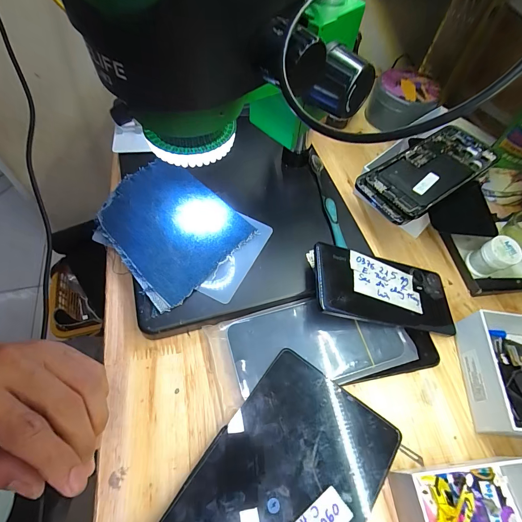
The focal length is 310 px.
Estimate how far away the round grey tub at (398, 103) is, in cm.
48.8
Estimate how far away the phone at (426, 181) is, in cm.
37.5
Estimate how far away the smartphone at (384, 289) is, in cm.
31.7
